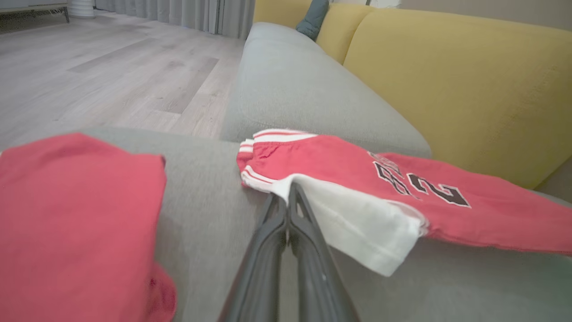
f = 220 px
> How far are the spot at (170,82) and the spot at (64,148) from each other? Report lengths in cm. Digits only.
142
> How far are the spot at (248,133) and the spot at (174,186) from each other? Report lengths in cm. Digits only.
28
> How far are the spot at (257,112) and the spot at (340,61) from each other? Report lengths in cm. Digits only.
121
